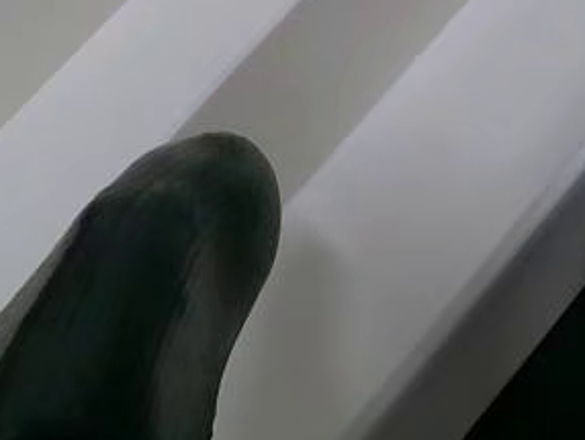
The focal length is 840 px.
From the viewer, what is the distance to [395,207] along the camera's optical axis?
0.392 feet

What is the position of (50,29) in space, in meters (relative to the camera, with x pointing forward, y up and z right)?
(0.151, 0.034, -0.043)

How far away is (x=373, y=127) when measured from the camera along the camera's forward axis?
132 millimetres

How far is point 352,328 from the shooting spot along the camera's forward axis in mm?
110

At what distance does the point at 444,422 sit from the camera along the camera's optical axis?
10.3 centimetres

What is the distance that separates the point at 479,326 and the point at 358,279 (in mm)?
19

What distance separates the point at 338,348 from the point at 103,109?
6.2 cm

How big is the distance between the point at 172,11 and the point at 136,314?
9.0 cm

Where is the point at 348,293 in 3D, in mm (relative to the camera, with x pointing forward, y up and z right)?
(114, -10, 8)

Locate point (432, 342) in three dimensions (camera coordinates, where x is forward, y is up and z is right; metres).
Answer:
(0.102, -0.015, 0.017)

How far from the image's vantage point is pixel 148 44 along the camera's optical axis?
0.145 metres

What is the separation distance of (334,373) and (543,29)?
0.061m

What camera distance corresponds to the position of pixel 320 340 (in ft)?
0.366

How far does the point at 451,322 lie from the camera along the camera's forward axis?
10.2 centimetres

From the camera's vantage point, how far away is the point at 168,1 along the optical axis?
0.147 m

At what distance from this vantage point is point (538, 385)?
104 millimetres
